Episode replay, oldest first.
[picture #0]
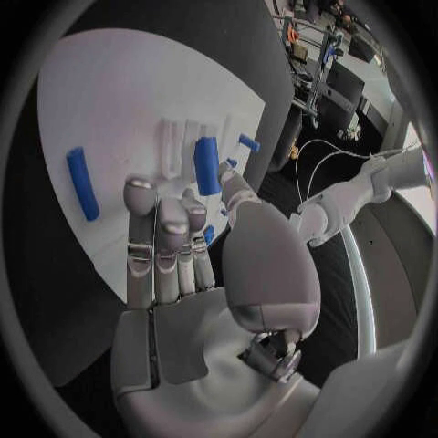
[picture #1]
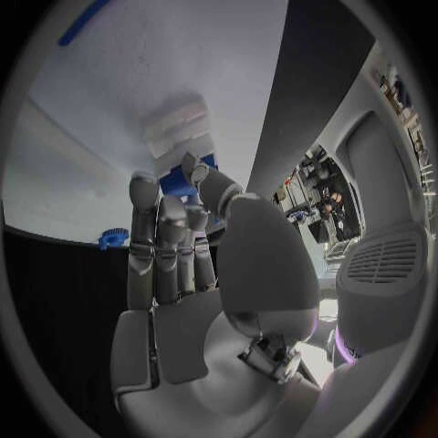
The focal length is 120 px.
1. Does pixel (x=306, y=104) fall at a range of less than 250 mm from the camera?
yes
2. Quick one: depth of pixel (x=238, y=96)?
about 84 mm
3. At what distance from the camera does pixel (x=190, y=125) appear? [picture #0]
about 123 mm
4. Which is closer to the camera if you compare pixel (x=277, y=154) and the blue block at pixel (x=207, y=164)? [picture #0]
the blue block at pixel (x=207, y=164)
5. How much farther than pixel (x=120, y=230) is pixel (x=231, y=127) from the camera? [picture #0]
about 72 mm
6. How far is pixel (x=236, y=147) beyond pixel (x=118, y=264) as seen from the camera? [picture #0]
about 104 mm
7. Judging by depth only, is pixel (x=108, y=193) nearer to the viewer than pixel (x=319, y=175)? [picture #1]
yes
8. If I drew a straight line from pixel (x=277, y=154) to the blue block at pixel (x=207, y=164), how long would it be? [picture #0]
about 1389 mm
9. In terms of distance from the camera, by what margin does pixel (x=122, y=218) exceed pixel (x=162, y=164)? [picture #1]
about 68 mm
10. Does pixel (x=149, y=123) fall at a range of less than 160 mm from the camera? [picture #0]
yes
